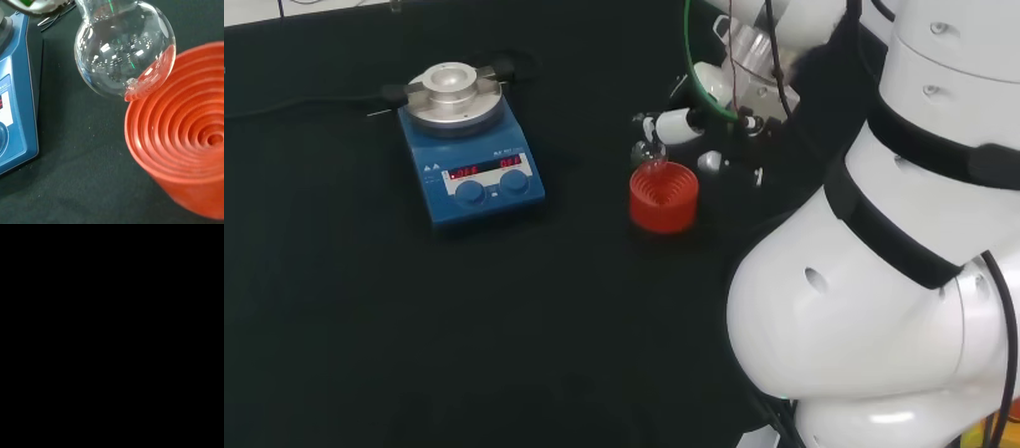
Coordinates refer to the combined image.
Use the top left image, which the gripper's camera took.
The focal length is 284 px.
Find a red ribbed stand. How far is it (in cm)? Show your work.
Location: (204, 154)
Opposite edges: (194, 47), (194, 212)
Size in the image = 212 - 47 = 165 px
Real size ≈ 10.5 cm
Depth = focal length · real size / size in the image = 284 · 10.5 / 165 = 18.1 cm
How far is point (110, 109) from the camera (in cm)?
27.5
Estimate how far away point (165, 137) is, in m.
0.184
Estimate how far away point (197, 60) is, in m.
0.189
